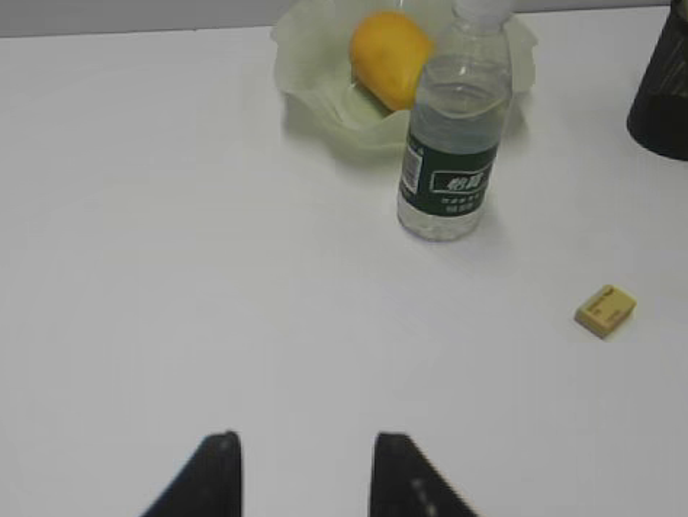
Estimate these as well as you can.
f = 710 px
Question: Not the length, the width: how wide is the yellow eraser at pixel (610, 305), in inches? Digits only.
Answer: 0.9

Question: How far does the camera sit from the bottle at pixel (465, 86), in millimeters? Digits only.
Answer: 414

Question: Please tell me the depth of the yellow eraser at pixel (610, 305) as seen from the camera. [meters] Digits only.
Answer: 0.441

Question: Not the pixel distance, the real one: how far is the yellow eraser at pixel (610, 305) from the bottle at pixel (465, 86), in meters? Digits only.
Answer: 0.161

